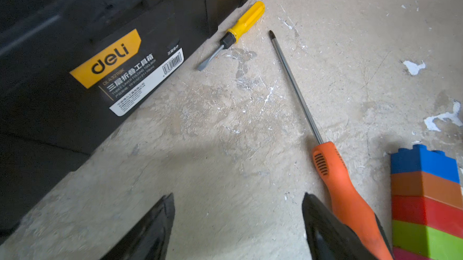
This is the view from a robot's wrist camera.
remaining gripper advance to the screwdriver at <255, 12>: 19.7 cm
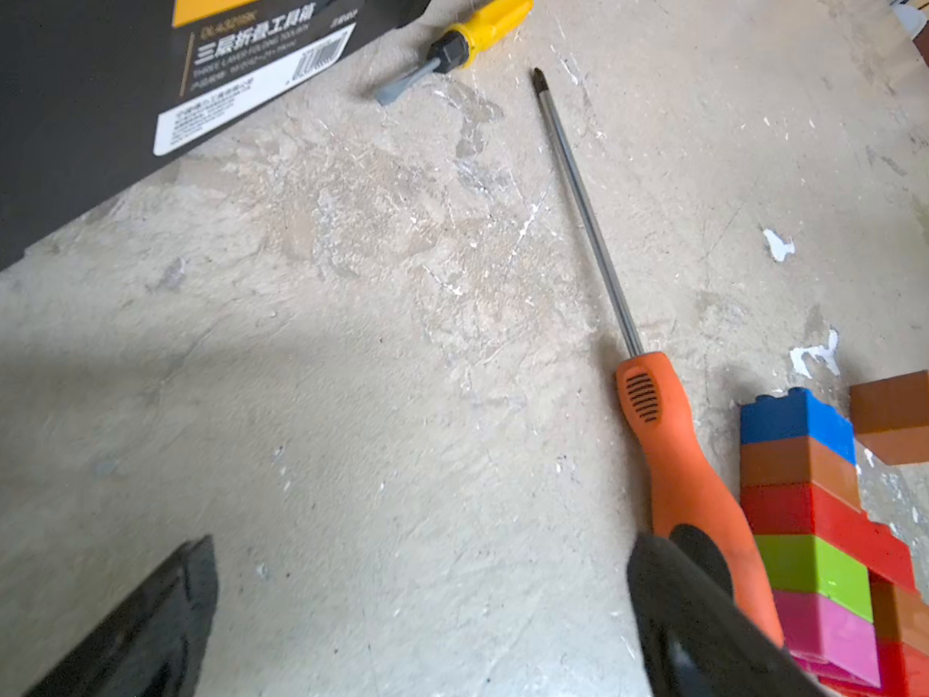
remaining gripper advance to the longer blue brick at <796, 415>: 11.4 cm
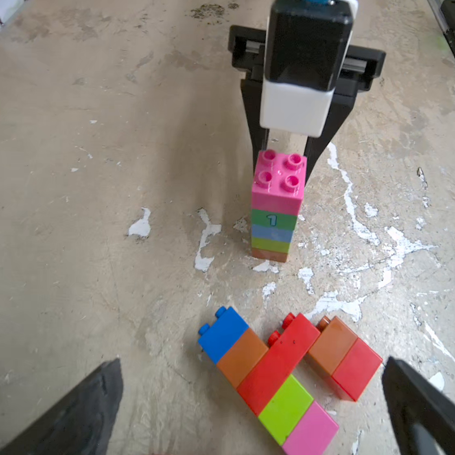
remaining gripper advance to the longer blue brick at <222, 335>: 7.2 cm
